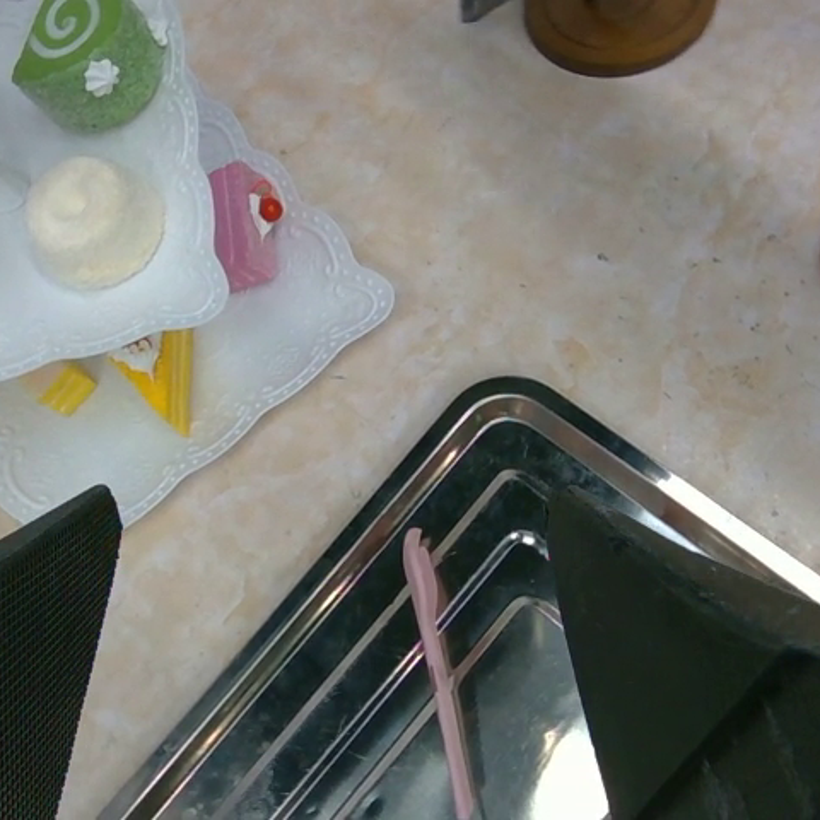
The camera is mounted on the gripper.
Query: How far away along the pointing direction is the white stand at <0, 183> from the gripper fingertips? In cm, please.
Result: approximately 19.8 cm
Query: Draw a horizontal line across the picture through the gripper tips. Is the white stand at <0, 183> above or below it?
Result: above
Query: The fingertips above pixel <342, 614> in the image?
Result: yes
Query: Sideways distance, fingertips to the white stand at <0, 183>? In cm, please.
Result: 14.4 cm to the left
